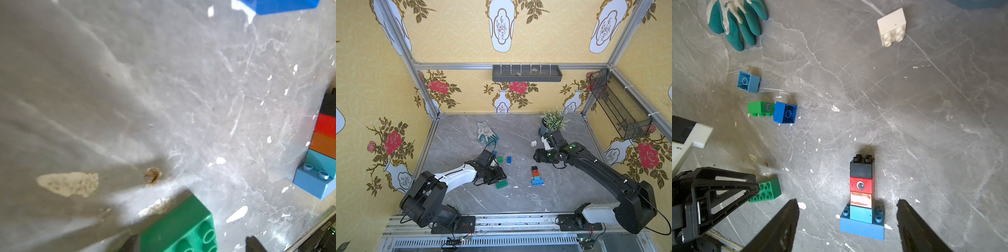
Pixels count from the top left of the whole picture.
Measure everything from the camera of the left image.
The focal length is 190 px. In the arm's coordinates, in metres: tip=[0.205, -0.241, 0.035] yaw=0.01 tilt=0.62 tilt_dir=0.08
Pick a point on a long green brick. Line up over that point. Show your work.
Long green brick: at (175, 248)
Where the gripper would land: (174, 226)
Error right in the image ≈ -0.003 m
Error up in the image ≈ -0.010 m
Image right, in the arm's axes = (cos(yaw), sin(yaw)) = (cos(0.01), sin(0.01)) = (1.000, 0.010)
Image up, in the arm's axes = (-sin(yaw), cos(yaw)) = (-0.010, 1.000)
Move = error right * image right + error up * image up = -0.003 * (1.000, 0.010) + (-0.010) * (-0.010, 1.000) = (-0.003, -0.010) m
New position = tip + move = (0.205, -0.241) + (-0.003, -0.010) = (0.202, -0.251) m
Distance to move = sqrt((-0.003)^2 + (-0.010)^2) = 0.010 m
Lined up already (within 0.02 m)? 0.010 < 0.02, so yes
